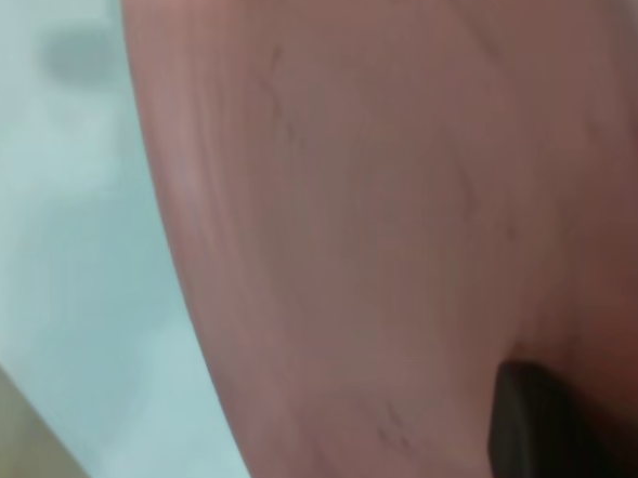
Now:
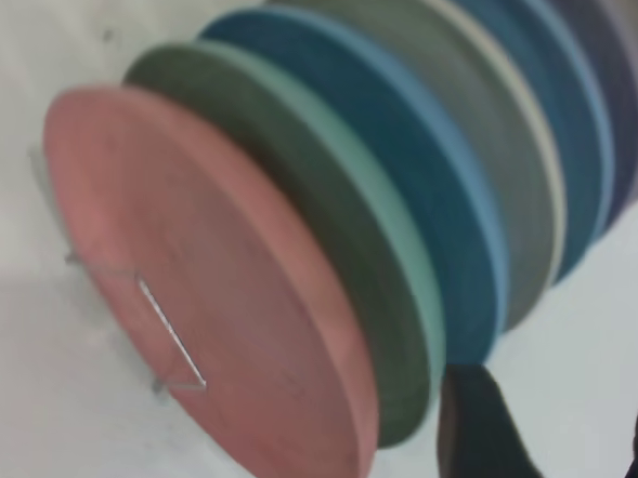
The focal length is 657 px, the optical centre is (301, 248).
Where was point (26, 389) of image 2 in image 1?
[145, 218]
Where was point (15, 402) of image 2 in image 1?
[132, 227]
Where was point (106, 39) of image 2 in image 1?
out of view
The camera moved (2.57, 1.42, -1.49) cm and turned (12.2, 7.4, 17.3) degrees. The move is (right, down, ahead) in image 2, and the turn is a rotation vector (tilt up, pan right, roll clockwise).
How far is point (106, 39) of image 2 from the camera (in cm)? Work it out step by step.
In image 1: out of view, so can't triangulate
Depth by eye ≈ 37.2 cm
